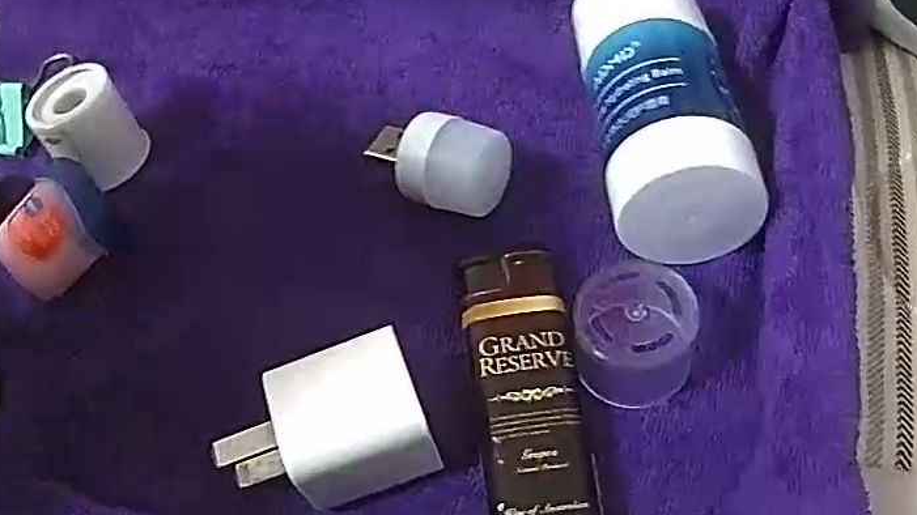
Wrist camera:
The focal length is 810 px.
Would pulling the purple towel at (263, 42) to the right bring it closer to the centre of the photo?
yes
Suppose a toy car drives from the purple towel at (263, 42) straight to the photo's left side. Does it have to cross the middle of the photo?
no
